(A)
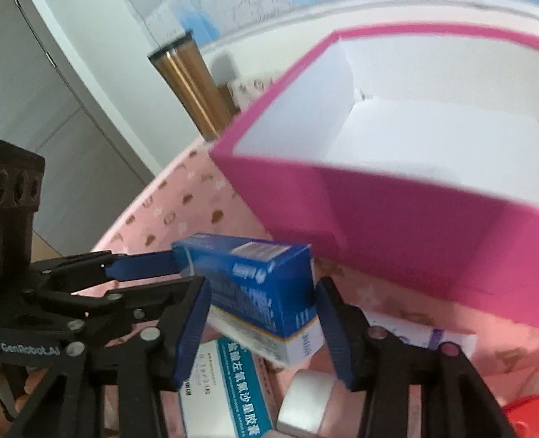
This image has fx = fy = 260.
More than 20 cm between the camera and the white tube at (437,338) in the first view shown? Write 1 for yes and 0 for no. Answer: 0
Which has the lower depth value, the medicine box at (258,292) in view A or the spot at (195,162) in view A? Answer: The medicine box at (258,292) in view A
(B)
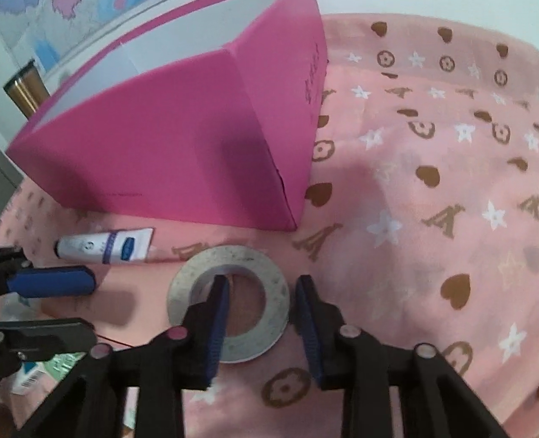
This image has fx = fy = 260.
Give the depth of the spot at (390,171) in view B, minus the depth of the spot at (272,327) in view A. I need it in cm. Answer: 3.7 cm
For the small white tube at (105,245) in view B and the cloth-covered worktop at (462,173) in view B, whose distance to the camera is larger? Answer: The small white tube
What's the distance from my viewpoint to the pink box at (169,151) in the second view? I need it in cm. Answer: ~10.9 cm
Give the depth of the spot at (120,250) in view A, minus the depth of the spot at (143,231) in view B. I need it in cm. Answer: 16.5 cm
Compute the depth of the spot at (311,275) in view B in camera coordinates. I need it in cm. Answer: ~12.7 cm
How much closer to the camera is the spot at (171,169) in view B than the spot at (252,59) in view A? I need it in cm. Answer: 30.4 cm
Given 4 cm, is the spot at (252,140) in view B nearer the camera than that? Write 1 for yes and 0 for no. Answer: 0
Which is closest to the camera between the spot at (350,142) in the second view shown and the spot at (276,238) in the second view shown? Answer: The spot at (276,238) in the second view shown
